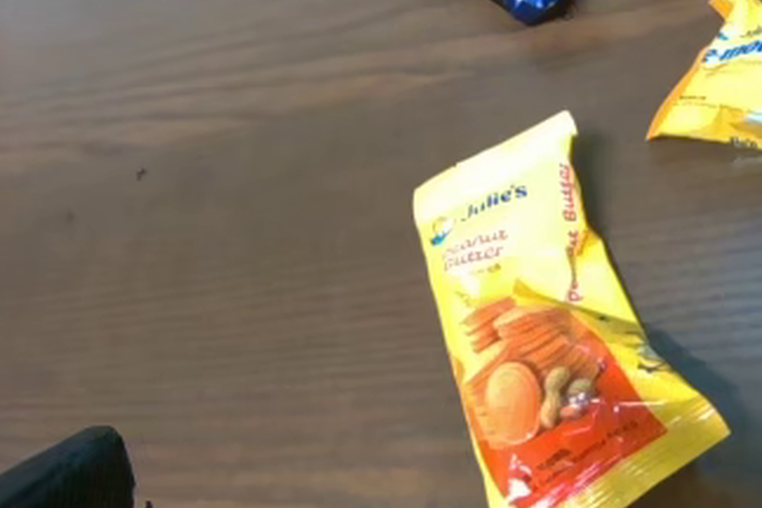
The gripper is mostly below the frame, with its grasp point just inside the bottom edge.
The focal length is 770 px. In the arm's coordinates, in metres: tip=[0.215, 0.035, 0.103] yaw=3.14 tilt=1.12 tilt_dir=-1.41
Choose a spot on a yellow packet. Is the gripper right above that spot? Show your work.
Yellow packet: pixel (589, 419)
Spot straight below the gripper: below the image
Offset right in the image ≈ -0.006 m
Offset up in the image ≈ 0.046 m
Image right, in the arm's axes = (cos(yaw), sin(yaw)) = (cos(3.14), sin(3.14)) = (-1.000, 0.002)
Image up, in the arm's axes = (-sin(yaw), cos(yaw)) = (-0.002, -1.000)
Move = offset right × image right + offset up × image up = -0.006 × (-1.000, 0.002) + 0.046 × (-0.002, -1.000) = (0.006, -0.046) m
Target = tip + move = (0.215, 0.035) + (0.006, -0.046) = (0.221, -0.011) m
Length of the move = √(0.006² + (-0.046)²) = 0.046 m
Lined up (within 0.02 m)? 0.046 ≥ 0.02, so no
